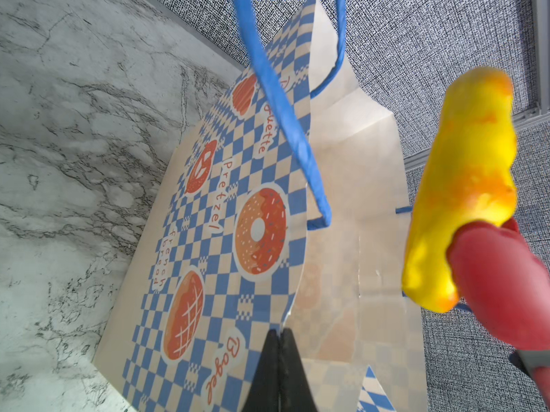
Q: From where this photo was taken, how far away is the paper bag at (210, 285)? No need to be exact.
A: The camera is 13 cm from the paper bag at (210, 285).
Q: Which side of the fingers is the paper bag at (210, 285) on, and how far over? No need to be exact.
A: It comes to 4 cm to the left.
